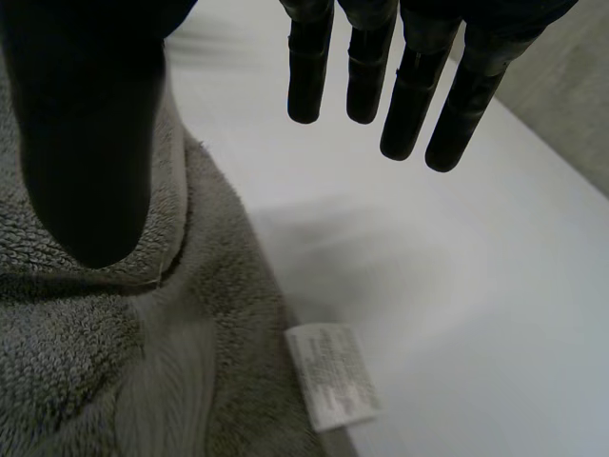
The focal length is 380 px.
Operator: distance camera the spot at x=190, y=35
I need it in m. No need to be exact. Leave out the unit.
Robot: 0.36
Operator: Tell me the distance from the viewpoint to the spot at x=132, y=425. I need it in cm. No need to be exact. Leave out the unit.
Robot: 15
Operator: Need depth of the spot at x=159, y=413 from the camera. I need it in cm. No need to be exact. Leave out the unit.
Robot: 15
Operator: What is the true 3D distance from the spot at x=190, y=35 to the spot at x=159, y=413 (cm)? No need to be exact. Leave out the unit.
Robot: 34
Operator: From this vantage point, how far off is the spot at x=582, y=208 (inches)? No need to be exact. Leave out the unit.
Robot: 19
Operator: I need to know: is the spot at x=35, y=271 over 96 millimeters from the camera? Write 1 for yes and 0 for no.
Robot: 1
